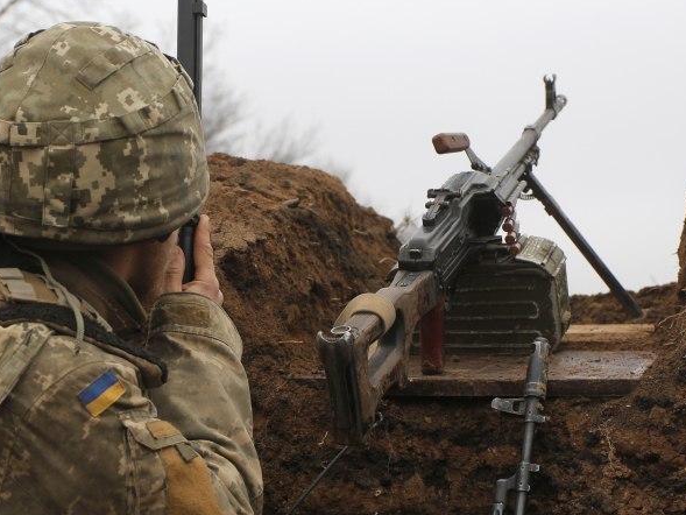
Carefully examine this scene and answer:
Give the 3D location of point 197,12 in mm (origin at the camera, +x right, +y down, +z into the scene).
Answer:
(-513, -861, 4341)

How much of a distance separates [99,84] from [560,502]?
2.40 metres

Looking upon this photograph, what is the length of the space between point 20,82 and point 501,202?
9.03ft

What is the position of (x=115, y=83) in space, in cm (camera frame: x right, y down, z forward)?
(-56, -43, 303)

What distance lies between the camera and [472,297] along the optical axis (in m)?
5.58

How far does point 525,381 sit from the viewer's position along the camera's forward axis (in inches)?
185

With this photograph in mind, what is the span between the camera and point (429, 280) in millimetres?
4772

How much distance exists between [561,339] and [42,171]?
3.36m

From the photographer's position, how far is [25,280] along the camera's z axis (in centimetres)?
292

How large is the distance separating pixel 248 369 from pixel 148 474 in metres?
2.46

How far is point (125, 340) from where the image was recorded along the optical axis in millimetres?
3066

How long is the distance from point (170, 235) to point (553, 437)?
2.00 m

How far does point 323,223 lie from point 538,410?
7.84 ft

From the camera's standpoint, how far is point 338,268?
6.63 metres

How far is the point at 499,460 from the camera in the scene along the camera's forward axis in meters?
4.68

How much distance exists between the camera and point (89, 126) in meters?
2.96

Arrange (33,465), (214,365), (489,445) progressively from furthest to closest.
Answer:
(489,445), (214,365), (33,465)

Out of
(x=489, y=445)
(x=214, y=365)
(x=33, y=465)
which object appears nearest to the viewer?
(x=33, y=465)

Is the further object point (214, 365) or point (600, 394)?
point (600, 394)

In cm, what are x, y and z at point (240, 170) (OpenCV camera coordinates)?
(-58, -49, 697)

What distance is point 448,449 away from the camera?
478 centimetres

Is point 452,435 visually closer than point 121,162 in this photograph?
No

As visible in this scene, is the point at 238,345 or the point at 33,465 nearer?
the point at 33,465
